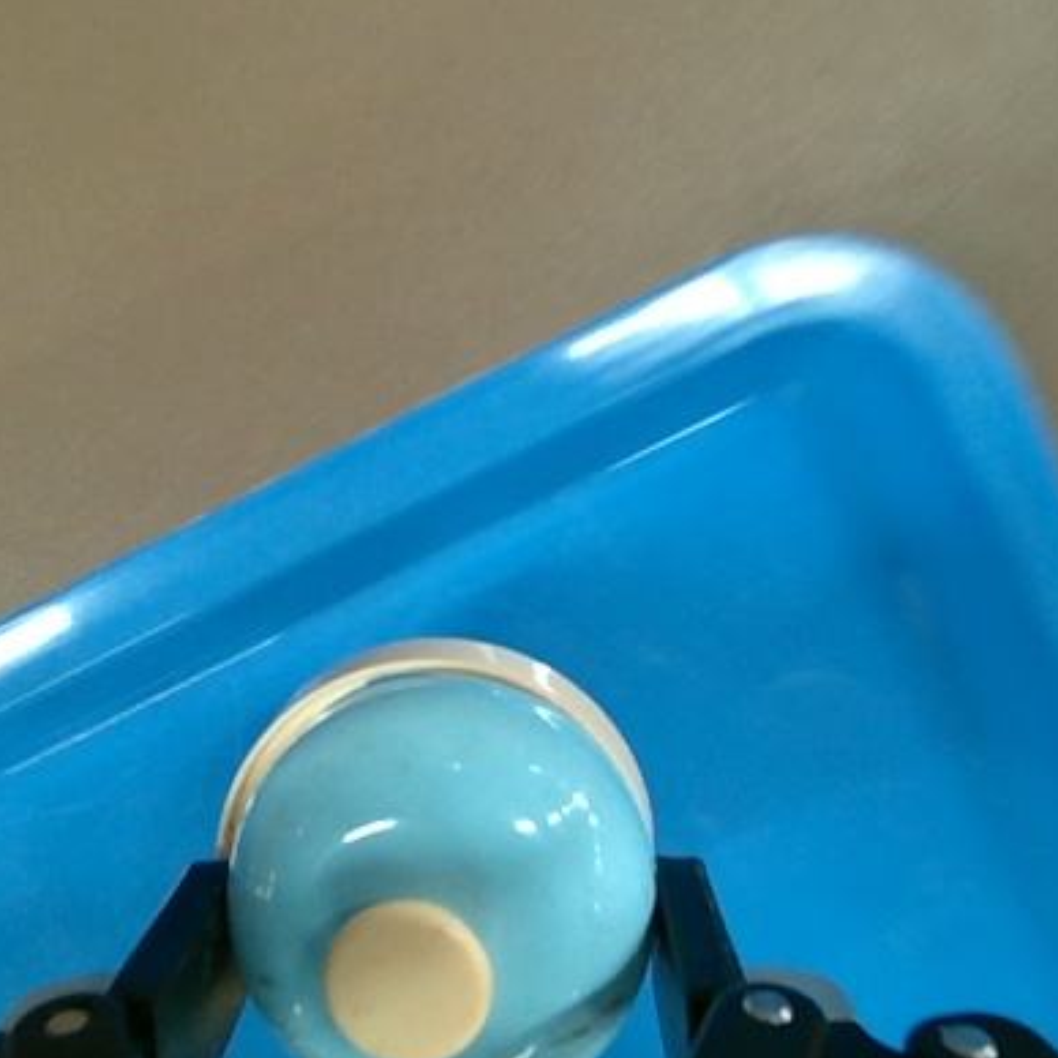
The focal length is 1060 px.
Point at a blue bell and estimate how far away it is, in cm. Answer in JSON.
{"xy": [437, 912], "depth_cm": 12.5}
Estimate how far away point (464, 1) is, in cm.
20.2
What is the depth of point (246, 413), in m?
0.204
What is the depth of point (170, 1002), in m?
0.122
